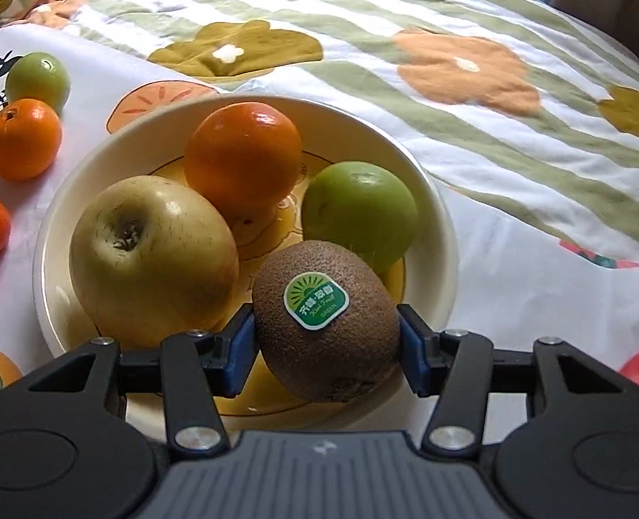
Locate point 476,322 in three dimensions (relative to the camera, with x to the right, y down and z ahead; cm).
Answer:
(8.0, 3.4, 21.1)

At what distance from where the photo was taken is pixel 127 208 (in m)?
0.152

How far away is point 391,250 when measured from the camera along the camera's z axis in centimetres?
18.8

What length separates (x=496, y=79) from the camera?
2.165ft

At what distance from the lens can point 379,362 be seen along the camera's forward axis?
123 mm

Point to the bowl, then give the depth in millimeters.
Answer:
[440,225], 200 millimeters

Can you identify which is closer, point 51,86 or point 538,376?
point 538,376

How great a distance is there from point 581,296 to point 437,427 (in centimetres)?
20.4

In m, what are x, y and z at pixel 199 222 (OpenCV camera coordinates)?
(-0.045, -0.014, 0.158)

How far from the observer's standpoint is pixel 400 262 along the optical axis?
21.5cm

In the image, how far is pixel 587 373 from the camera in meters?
0.076

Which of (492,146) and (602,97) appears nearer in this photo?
(492,146)

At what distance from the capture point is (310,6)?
2.518ft

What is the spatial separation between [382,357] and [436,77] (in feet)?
2.082

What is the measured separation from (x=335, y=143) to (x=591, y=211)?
0.434 m

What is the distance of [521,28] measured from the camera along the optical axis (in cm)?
77.5

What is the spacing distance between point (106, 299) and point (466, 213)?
0.669 feet

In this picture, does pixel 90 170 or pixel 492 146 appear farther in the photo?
pixel 492 146
